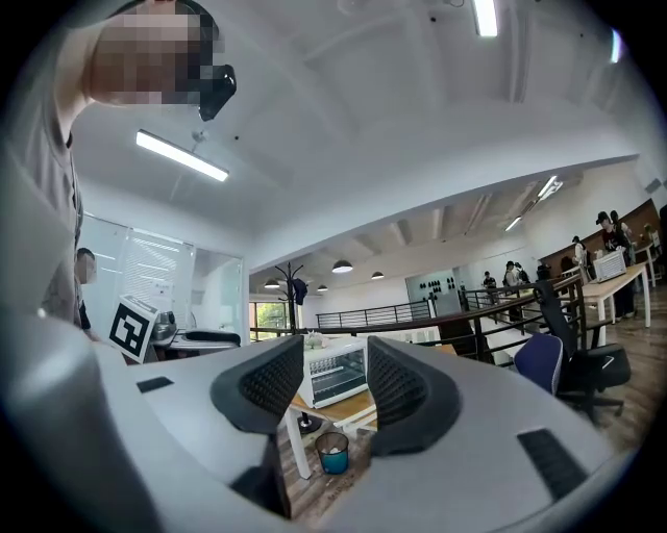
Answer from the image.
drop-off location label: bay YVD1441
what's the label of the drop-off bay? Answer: bay YVD1441
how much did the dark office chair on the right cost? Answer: i can't tell its price from the photo.
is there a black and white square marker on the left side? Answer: yes, there's a black and white square marker on the left.
please estimate depth for the spot at (418, 204) Answer: About 1.46 m.
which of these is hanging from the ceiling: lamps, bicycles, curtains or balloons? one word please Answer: lamps
4 m: is the spot at (224, 302) farther than that from the camera? Answer: No.
Is the distance from the camera to the spot at (297, 234) smaller than the distance from the camera to the oven at (336, 375)? Answer: No.
